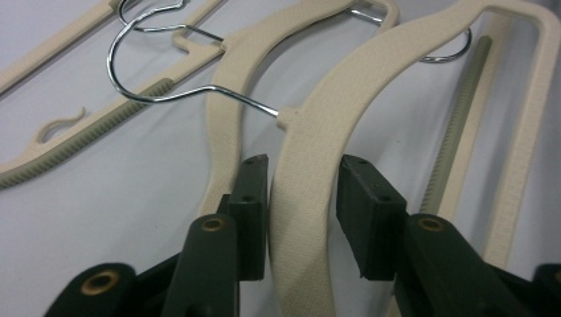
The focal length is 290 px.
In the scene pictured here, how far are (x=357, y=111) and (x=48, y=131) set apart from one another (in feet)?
0.486

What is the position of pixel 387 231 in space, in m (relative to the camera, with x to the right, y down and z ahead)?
(0.027, 0.018, 0.070)

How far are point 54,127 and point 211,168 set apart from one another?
0.085 m

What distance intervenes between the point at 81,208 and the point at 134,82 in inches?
2.79

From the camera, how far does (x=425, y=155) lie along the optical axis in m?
0.128

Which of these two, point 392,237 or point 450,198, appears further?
point 450,198

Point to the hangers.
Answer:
(311, 198)

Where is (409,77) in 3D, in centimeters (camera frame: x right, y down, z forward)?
(6.9, -4.2, 15.0)

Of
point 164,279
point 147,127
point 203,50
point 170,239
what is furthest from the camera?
point 203,50

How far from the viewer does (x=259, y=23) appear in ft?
0.553

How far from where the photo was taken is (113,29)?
176mm

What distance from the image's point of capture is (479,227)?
11.3 cm

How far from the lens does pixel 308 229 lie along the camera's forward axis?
7.8cm

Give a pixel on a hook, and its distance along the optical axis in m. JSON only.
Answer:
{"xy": [134, 97], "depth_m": 0.145}

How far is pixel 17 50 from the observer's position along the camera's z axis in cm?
17.0

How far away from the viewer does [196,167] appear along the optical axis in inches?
5.07

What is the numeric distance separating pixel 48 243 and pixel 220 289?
106 mm

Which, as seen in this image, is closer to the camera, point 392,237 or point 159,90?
point 392,237

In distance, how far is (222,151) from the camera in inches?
5.14
